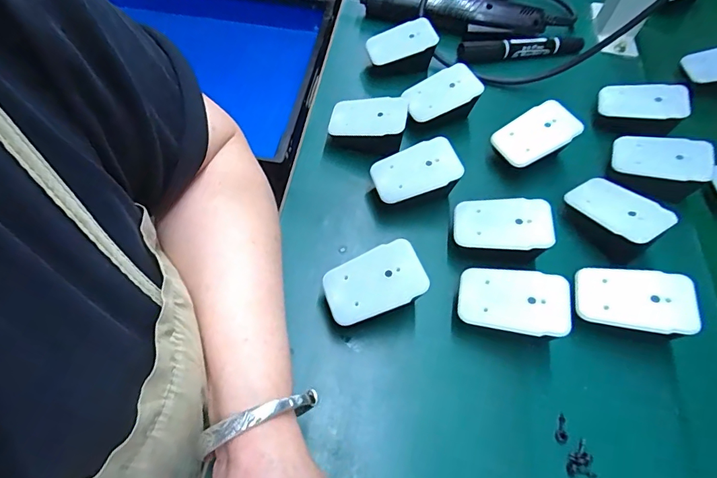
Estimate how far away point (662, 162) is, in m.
0.371
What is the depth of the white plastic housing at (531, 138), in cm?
39.1
